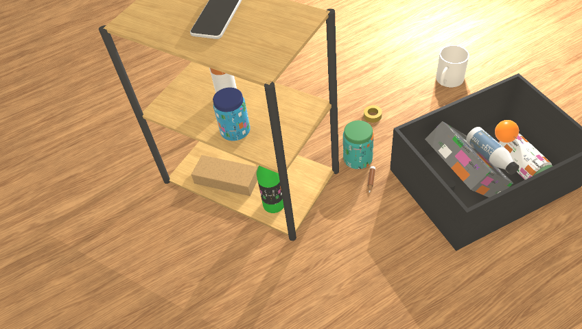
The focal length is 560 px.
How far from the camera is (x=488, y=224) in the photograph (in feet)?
4.468

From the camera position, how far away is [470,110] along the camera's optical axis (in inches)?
60.06

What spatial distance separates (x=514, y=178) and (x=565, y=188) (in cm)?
12.8

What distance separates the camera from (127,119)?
177.7cm

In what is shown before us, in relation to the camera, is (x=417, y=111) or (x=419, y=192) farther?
(x=417, y=111)

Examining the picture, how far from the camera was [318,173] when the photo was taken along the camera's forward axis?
1.564 meters

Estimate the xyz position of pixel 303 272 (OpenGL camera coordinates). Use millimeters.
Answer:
(30, -268, -1384)

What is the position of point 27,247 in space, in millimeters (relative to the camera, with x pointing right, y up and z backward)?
(-710, -222, -1500)

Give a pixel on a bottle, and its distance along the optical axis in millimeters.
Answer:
[491, 150], 1382 millimeters

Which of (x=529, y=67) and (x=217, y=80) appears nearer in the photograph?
(x=217, y=80)

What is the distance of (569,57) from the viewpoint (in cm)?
178.8

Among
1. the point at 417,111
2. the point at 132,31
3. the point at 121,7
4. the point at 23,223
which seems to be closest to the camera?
the point at 132,31

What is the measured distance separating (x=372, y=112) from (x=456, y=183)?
0.350m

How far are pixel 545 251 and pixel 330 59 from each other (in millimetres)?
707

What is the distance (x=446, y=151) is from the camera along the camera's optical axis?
1420mm

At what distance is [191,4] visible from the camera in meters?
1.216

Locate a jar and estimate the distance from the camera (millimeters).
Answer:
(231,114), 1236 millimeters

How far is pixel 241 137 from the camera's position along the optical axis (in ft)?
4.265

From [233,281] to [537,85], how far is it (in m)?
1.102
